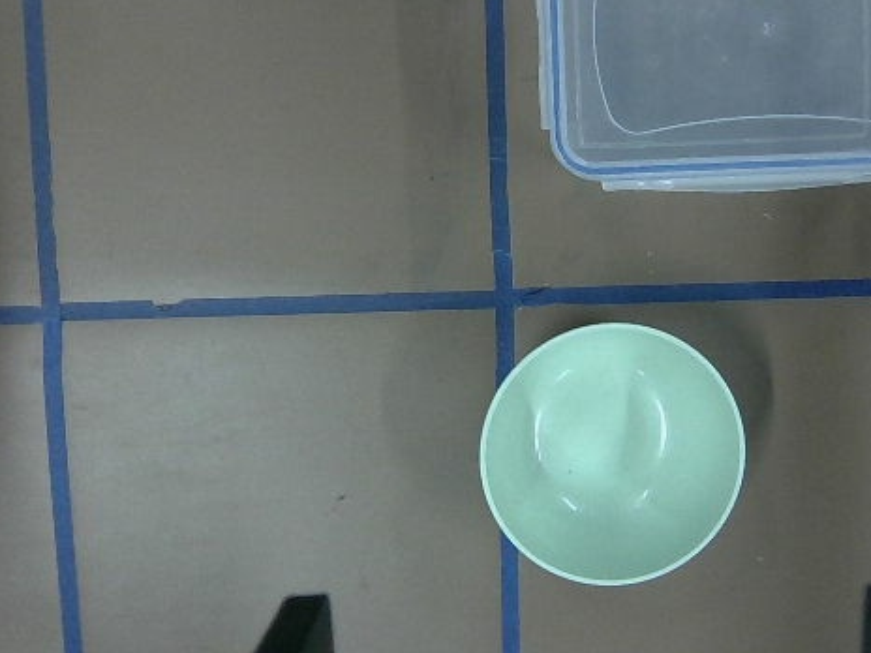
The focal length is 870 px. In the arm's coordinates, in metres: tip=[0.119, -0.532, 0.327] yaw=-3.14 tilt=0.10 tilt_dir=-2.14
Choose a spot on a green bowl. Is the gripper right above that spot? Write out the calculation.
Green bowl: pixel (612, 434)
Spot straight below the gripper: (521, 392)
Gap right in the picture ≈ 0.051 m
Gap up in the picture ≈ -0.028 m
Picture right, in the arm's axes = (cos(yaw), sin(yaw)) = (cos(-3.14), sin(-3.14)) = (-1.000, -0.002)
Picture up, in the arm's axes = (-sin(yaw), cos(yaw)) = (0.002, -1.000)
Move = gap right × picture right + gap up × picture up = 0.051 × (-1.000, -0.002) + (-0.028) × (0.002, -1.000) = (-0.051, 0.028) m
Goal = tip + move = (0.119, -0.532) + (-0.051, 0.028) = (0.068, -0.504) m
Length of the move = √((-0.051)² + 0.028²) = 0.058 m
Lined up (within 0.02 m)? 0.058 ≥ 0.02, so no
